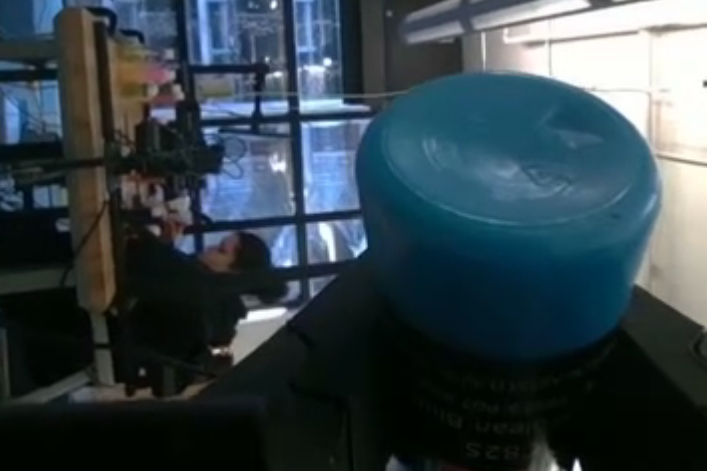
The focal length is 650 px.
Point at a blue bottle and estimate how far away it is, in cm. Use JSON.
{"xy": [508, 166], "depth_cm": 6.9}
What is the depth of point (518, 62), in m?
4.143
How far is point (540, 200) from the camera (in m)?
0.065
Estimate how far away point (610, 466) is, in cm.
7.9
